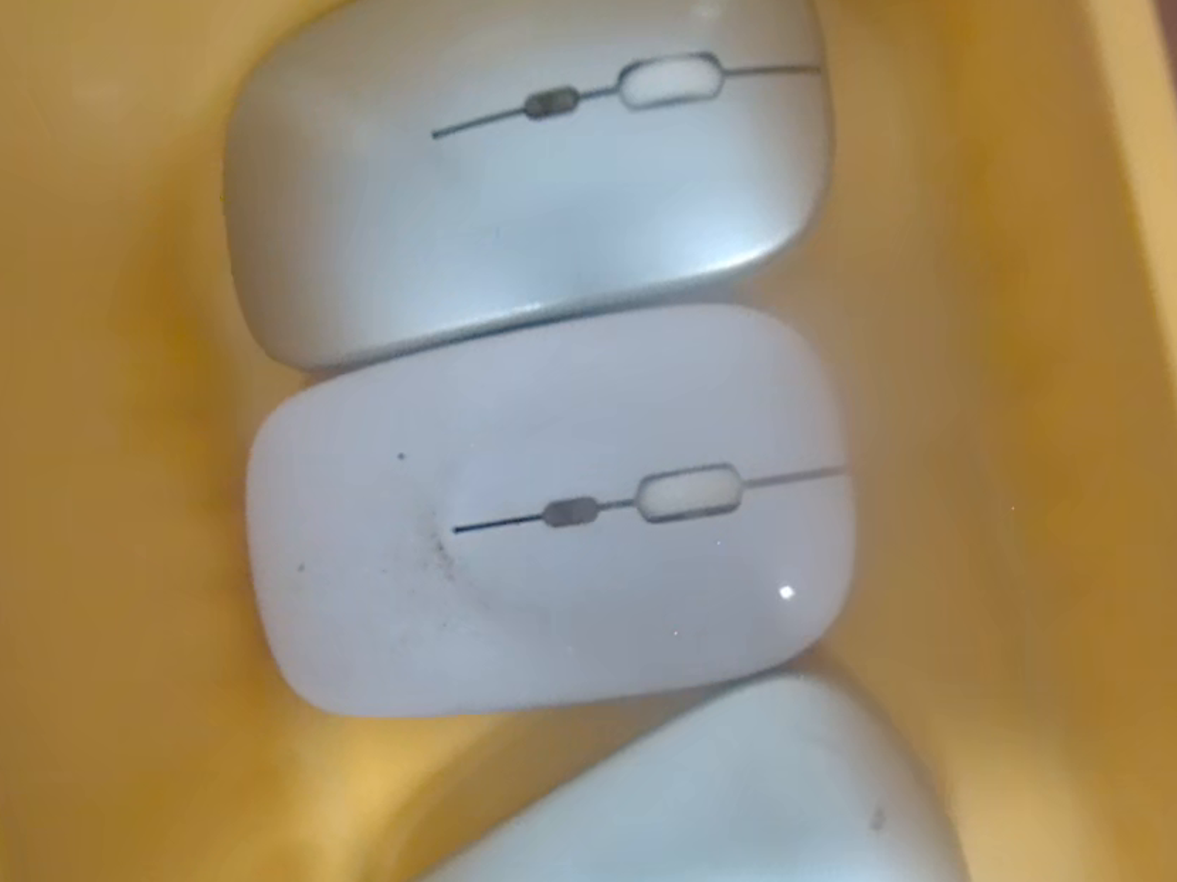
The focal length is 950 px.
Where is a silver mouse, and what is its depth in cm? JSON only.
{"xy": [535, 136], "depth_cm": 14.8}
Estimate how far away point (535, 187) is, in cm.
15.0
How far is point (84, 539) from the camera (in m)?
0.154
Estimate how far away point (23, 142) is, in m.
0.149
